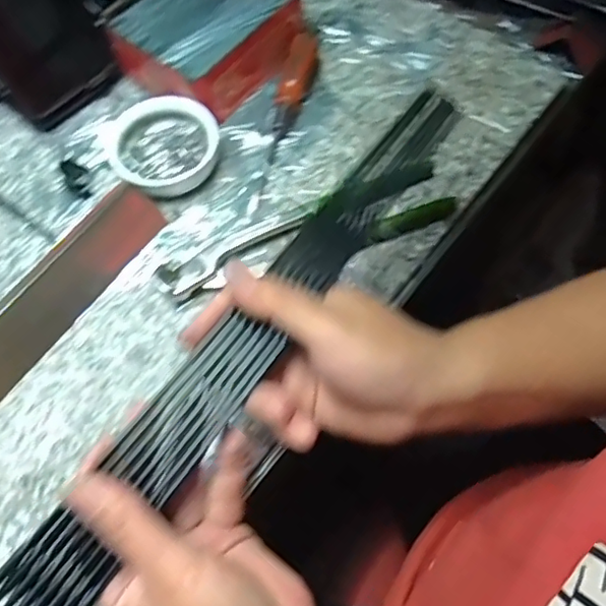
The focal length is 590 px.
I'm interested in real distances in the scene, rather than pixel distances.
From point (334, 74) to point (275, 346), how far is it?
0.914 ft

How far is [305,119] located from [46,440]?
0.28 metres

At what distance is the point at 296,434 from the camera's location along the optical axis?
0.27m

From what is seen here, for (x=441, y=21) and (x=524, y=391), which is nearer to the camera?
(x=524, y=391)

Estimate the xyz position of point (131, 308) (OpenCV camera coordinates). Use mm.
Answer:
(-111, 4, 385)

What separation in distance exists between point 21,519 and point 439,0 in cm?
52.2

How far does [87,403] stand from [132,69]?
0.814 feet

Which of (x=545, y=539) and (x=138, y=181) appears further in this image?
(x=138, y=181)

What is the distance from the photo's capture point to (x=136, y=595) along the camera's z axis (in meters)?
0.23

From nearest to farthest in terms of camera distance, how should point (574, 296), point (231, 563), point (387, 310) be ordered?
point (231, 563)
point (387, 310)
point (574, 296)

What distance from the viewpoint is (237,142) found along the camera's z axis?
1.451ft

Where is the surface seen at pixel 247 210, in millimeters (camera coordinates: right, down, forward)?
(-39, -64, 418)

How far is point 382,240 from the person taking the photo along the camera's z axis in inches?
15.67

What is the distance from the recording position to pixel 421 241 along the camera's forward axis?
39.9 centimetres

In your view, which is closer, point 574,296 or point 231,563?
point 231,563

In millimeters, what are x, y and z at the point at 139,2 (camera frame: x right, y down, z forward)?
(-122, -225, 456)

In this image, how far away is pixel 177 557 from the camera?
232 millimetres

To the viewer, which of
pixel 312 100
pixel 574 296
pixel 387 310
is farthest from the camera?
pixel 312 100

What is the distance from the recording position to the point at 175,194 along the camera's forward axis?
415 mm

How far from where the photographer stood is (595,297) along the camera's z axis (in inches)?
12.91

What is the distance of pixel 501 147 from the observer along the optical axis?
42.9 cm

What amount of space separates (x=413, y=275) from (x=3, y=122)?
330 millimetres

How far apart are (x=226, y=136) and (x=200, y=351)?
0.22 m
